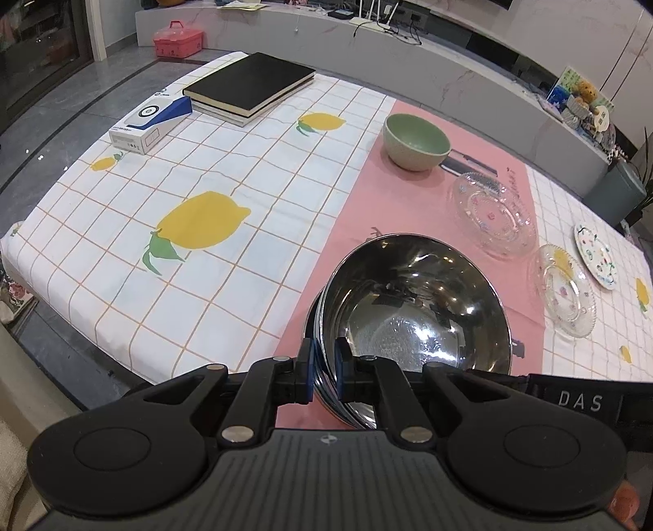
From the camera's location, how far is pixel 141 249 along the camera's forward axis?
0.272 meters

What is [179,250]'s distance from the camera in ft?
0.912

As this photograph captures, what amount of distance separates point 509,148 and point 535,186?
44.13 inches

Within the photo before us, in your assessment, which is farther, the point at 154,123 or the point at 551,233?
the point at 551,233

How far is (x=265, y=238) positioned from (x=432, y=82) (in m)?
1.394

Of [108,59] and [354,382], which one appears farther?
[108,59]

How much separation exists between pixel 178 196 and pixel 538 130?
1.618 metres

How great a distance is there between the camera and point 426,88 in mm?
1244

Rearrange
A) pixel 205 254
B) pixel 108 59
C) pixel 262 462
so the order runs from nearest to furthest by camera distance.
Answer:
pixel 262 462 < pixel 205 254 < pixel 108 59

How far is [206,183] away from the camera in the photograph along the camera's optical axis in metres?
0.326

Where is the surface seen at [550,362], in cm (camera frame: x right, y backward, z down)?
(27.1, -28.6, 10.8)

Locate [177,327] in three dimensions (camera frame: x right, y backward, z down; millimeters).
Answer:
(-130, -240, 47)

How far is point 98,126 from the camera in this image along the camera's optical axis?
942 mm

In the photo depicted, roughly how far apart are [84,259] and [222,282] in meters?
0.169

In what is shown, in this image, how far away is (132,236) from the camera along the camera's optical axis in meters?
0.277

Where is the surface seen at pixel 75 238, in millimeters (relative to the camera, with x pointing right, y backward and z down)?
(-292, -262, -40)

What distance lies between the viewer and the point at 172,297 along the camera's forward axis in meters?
0.253

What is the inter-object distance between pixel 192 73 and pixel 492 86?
1.317 meters

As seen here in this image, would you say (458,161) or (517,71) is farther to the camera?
(517,71)

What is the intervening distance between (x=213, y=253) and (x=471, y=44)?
1739mm

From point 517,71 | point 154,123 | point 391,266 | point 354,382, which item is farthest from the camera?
point 517,71

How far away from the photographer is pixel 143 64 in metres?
1.268

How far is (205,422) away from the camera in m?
0.070
